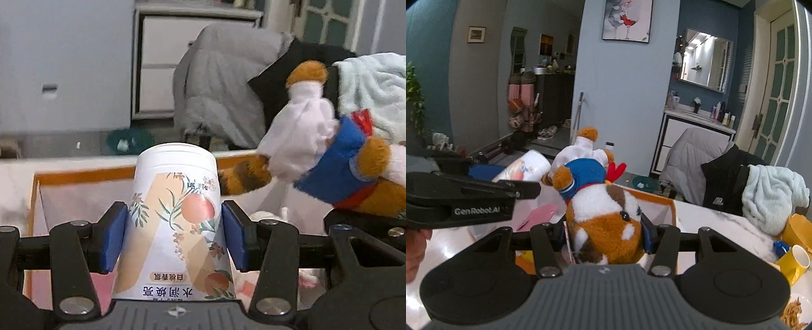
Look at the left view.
Looking at this photo, what's the depth of the orange-rimmed box near (87, 176)? Reply in plain English. By my estimate, the orange-rimmed box near (87, 176) is 0.30 m from the camera.
Give me the direct distance from the spot at pixel (145, 47) to the orange-rimmed box near (87, 176). Reply in plain English. The distance of the spot at pixel (145, 47) from the orange-rimmed box near (87, 176) is about 1.61 m.
Tell me how far it is between the spot at pixel (102, 109) and the spot at pixel (211, 19). Reply in plain English. Between the spot at pixel (102, 109) and the spot at pixel (211, 19), the distance is 0.82 m.
From the camera, how far is the spot at pixel (145, 47)? Reply in plain English. The distance from the camera to the spot at pixel (145, 47) is 1.76 m.
What is the depth value of the spot at pixel (211, 19)? Reply in plain English. The image puts the spot at pixel (211, 19) at a depth of 1.79 m.
Say how far the spot at pixel (227, 0) is from the spot at pixel (332, 81). Reply in plain English. The actual distance between the spot at pixel (227, 0) and the spot at pixel (332, 81) is close to 1.67 m.
